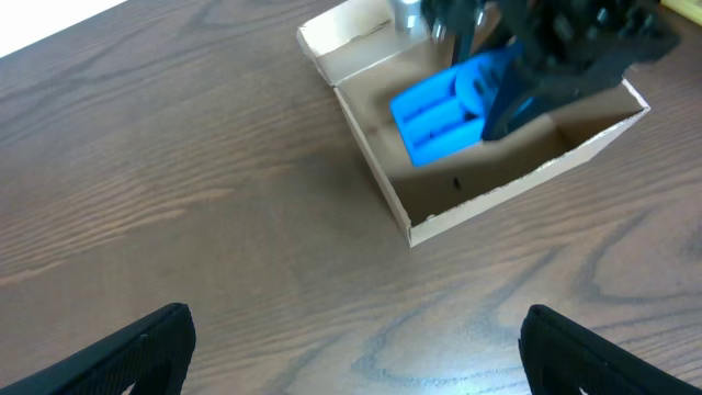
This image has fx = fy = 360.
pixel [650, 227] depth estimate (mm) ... 316
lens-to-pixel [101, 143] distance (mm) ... 455
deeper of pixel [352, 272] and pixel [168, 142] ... pixel [168, 142]
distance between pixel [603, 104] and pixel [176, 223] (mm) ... 432
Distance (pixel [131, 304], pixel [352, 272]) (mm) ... 249
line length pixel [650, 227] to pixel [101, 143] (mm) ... 616
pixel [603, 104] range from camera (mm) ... 281
